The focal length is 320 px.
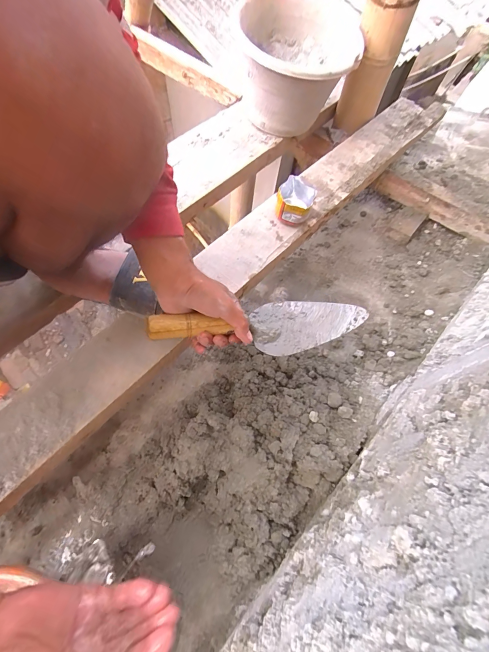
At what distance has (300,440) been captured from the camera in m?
0.488

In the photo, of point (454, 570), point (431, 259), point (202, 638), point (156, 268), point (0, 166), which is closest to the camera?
point (0, 166)

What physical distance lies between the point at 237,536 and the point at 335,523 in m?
0.200

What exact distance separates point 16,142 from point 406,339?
0.641 m

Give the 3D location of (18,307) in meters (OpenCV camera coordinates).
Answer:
(-0.359, -0.030, 0.505)

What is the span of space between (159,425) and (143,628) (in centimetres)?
33.2

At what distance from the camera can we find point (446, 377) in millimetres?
358

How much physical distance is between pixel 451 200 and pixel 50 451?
0.876 metres

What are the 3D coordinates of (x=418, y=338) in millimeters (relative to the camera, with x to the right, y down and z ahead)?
(333, 24, 610)

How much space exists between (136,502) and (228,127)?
2.435 feet

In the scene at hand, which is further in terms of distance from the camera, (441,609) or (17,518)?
(17,518)

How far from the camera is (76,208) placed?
0.615 feet

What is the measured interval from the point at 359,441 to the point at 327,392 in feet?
0.308

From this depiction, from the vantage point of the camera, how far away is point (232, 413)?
21.41 inches

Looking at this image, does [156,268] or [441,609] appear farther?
[156,268]

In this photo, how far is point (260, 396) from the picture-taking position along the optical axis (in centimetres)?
53.6

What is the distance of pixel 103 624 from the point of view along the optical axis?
264 mm

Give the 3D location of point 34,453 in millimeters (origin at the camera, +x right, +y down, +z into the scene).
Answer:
(-271, 164, 411)

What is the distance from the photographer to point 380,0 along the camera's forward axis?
0.536 metres

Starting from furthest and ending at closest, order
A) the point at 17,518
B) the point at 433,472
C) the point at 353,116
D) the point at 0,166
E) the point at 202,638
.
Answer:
the point at 353,116, the point at 17,518, the point at 202,638, the point at 433,472, the point at 0,166

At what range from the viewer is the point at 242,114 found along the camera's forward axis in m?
0.700

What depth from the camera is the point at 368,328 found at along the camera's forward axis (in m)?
0.649
